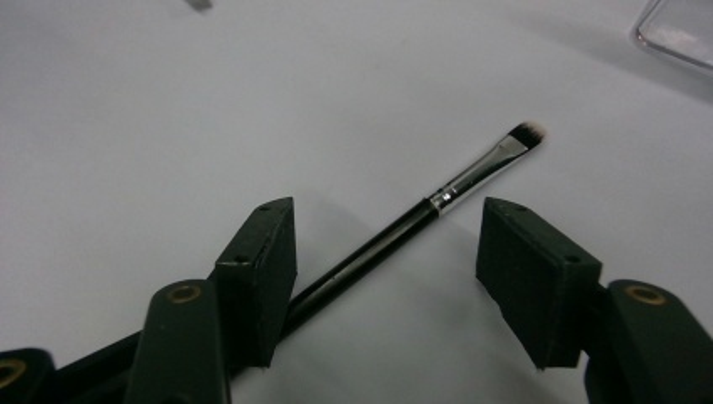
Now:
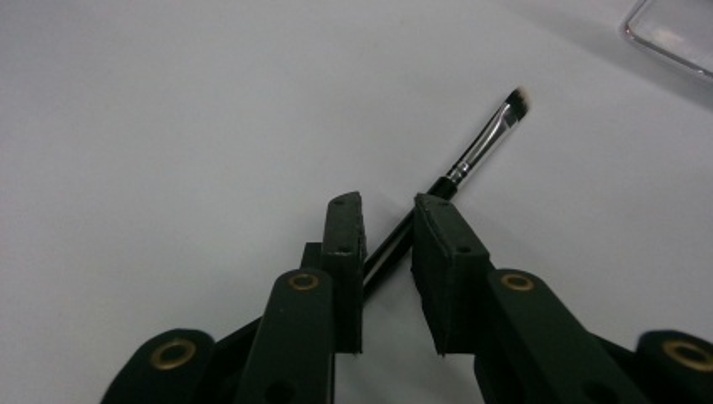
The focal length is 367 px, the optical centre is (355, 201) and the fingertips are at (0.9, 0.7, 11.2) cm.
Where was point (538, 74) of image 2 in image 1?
[549, 89]
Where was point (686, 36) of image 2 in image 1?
[700, 36]
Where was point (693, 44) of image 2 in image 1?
[707, 44]
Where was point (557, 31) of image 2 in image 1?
[564, 42]
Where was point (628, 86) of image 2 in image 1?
[644, 94]
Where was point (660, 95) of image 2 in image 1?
[679, 101]
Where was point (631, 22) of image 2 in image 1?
[642, 28]
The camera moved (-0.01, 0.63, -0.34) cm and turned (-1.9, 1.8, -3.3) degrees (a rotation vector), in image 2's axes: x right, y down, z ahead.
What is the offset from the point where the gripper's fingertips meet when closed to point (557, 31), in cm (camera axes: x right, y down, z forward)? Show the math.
Match in image 1: (564, 42)
Lens distortion: small
Corrected for the turn = (564, 42) rotated by (1.9, -1.8, 3.3) degrees = (561, 42)
Parallax in y = 42 - 31 = 11 px
Pixels from centre = 42 - 201 = -159 px
Depth = (focal length * move down - pixels from centre * move ahead) / parallax = (367 * 0.63 - (-159) * (-0.34)) / 11 = (231.21 - 54.06) / 11 = 177.15 / 11 = 16.1 cm
Right of the camera ≈ 9.0 cm
Down from the camera ≈ -7.6 cm
From the fingertips = (right, down, depth) - fingertips = (9.0, -7.6, 16.1) - (0.9, 0.7, 11.2) = (8.1, -8.3, 4.9) cm
Between the fingers? no
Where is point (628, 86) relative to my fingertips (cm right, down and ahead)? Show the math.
Match in image 1: (644, 94)
Lens distortion: small
Corrected for the turn = (644, 94) rotated by (1.9, -1.8, 3.3) degrees = (634, 100)
Parallax in y = 100 - 86 = 14 px
Pixels from centre = 100 - 201 = -101 px
Depth = (focal length * move down - pixels from centre * move ahead) / parallax = (367 * 0.63 - (-101) * (-0.34)) / 14 = (231.21 - 34.34) / 14 = 196.87 / 14 = 14.1 cm
Right of the camera = (x - centre x) * depth / focal length = (628 - 355) * 14.1 / 367 = 10.5 cm
Down from the camera = (y - centre y) * depth / focal length = (86 - 201) * 14.1 / 367 = -4.4 cm
From the fingertips = (right, down, depth) - fingertips = (10.5, -4.4, 14.1) - (0.9, 0.7, 11.2) = (9.6, -5.1, 2.9) cm
Between the fingers? no
